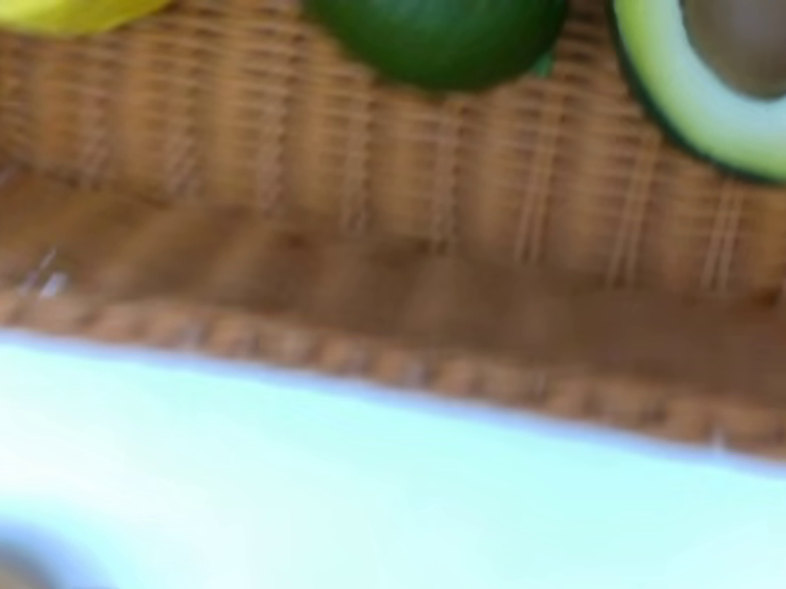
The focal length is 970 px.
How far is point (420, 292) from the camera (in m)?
0.259
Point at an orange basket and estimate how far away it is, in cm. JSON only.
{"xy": [196, 182], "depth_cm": 28.5}
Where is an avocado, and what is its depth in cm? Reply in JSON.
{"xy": [422, 43], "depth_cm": 23.6}
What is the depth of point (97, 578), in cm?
32.7
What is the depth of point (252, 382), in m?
0.316
